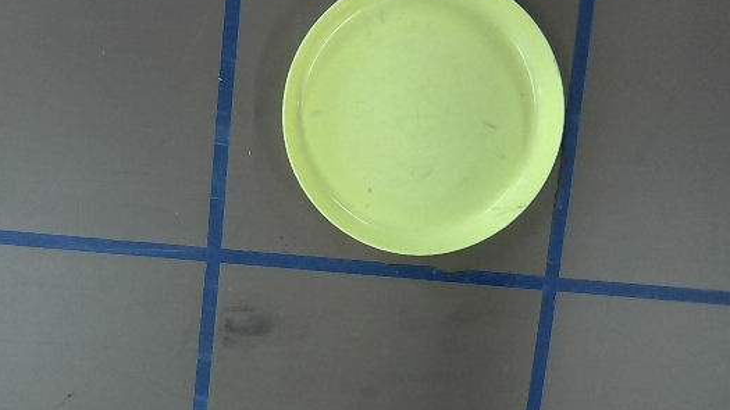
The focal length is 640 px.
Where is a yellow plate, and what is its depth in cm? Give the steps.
Position in the image: (422, 107)
Edge pixels: (282, 111), (562, 111)
Apparent size = 562 − 282 = 280 px
Actual size ≈ 18.5 cm
Depth = focal length × actual size ÷ apparent size = 640 × 18.5 ÷ 280 = 42.3 cm
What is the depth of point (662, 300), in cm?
45.7
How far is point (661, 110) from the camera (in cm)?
44.1
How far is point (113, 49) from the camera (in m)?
0.428
